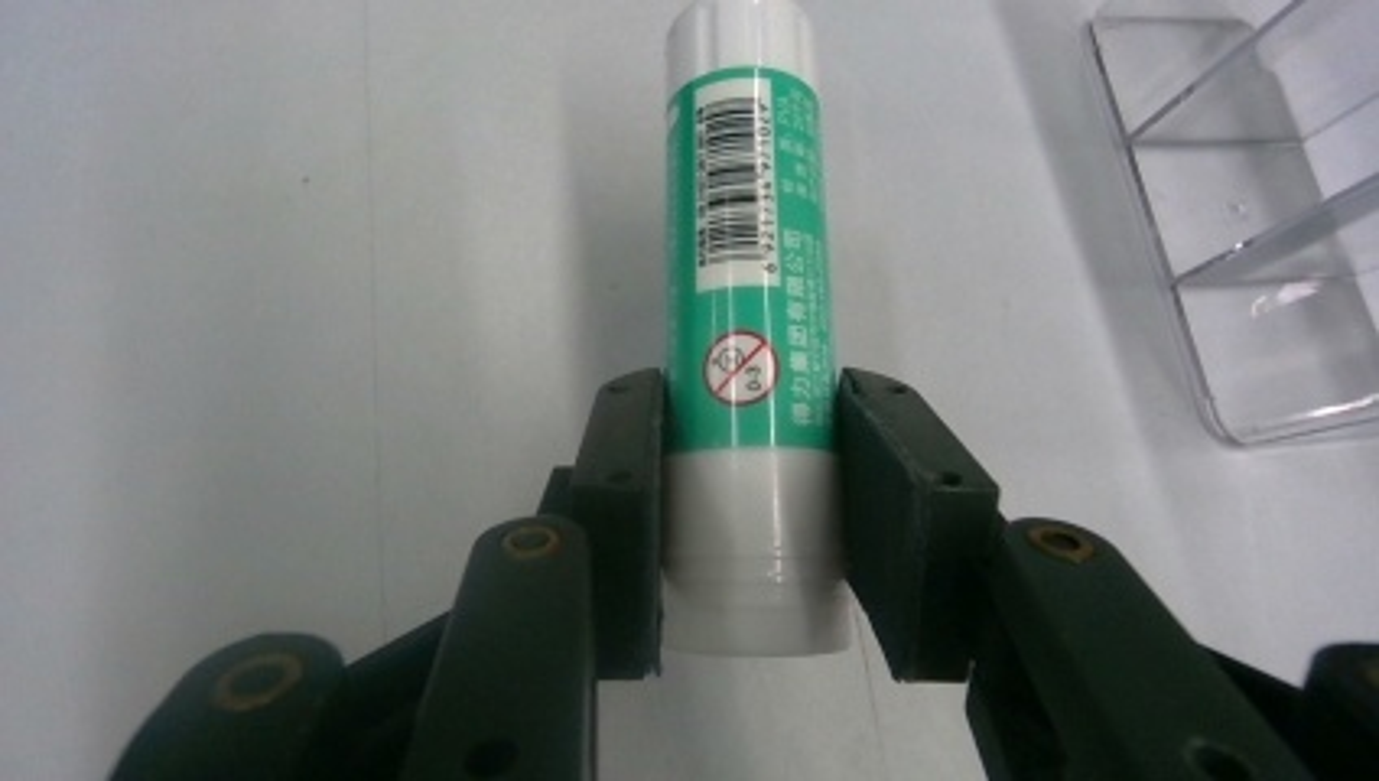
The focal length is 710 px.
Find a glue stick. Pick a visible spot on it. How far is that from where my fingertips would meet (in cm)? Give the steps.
Where the fingertips would meet: pixel (744, 431), depth ≈ 11.2 cm
Glue stick: pixel (752, 561), depth ≈ 8.4 cm
Ahead = object depth − fingertip depth = 8.4 − 11.2 = -2.8 cm
Right of the fingertips ≈ -0.1 cm
Down from the fingertips ≈ 1.4 cm
Distance = √(ahead² + right² + down²) = √((-2.8)² + (-0.1)² + 1.4²) = 3.1 cm
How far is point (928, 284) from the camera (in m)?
0.169
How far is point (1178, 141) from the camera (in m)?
0.188
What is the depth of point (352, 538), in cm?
13.5
